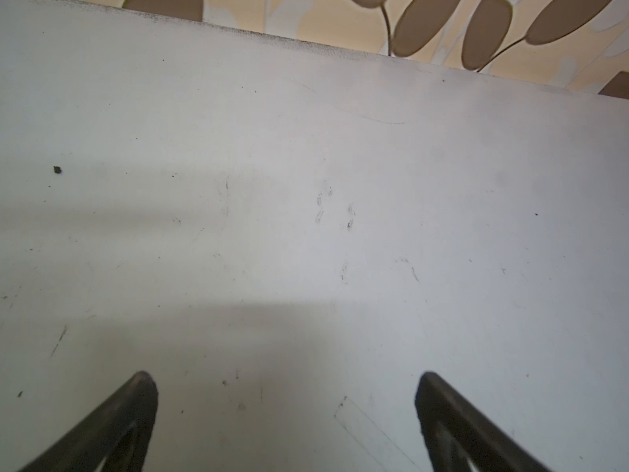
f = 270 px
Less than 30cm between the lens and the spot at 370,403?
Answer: Yep.
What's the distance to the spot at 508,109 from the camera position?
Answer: 39.2cm.
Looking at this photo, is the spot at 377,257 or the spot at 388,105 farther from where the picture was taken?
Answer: The spot at 388,105.
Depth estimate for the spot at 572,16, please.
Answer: 43.5cm.
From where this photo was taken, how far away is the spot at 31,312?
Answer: 12.0cm.
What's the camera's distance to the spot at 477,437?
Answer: 7.2cm.
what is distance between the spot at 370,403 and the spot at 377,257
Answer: 8.8cm.
